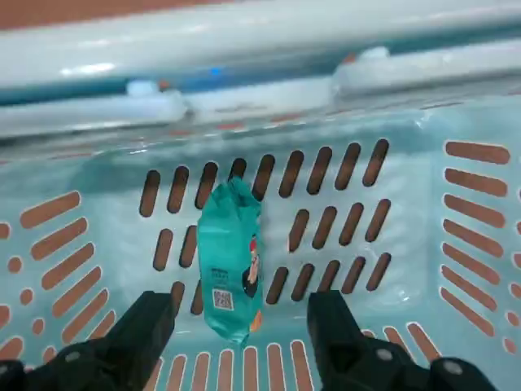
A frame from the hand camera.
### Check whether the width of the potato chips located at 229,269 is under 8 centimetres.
Yes

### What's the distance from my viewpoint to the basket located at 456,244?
22.5 centimetres

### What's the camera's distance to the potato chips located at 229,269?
21.0 centimetres

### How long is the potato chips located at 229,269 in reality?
11.5 centimetres

